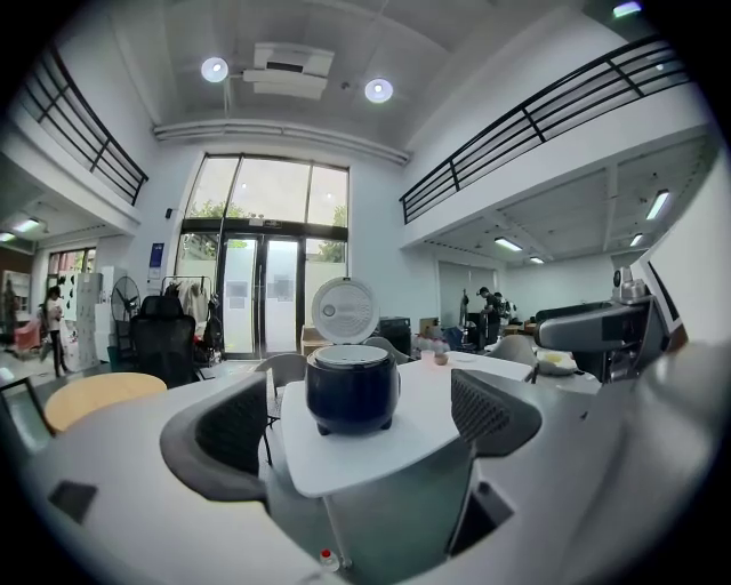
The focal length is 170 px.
how far away is point (298, 133) from the camera in this shot
Answer in centimeters. Number only. -> 399
How far back from the lens is the cooker? Answer in centimeters. Number only. Don't guess: give 'skip' if it isn't shown. -> 53
Tell me how far into the scene point (361, 440) sits, measured from the camera. Answer in centimeters. Number only. -> 53
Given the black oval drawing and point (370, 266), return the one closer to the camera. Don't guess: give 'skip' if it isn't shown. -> skip
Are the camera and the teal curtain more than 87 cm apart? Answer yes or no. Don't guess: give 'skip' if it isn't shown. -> skip
